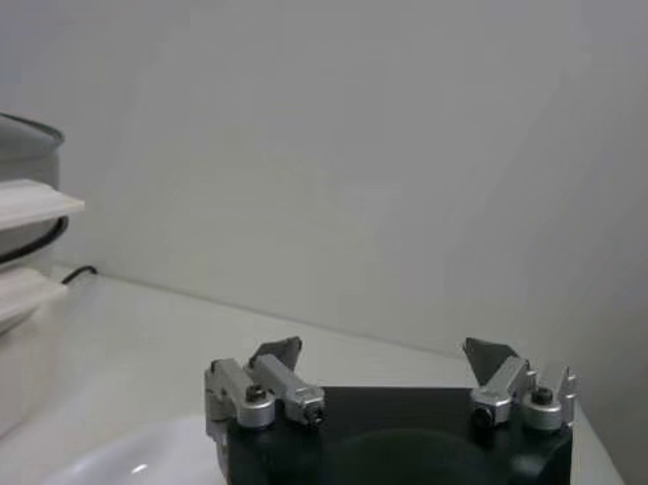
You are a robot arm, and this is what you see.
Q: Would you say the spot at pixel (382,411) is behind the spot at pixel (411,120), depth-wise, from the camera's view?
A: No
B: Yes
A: A
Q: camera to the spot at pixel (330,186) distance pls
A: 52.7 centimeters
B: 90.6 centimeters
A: A
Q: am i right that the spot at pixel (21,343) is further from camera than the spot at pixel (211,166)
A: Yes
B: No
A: B
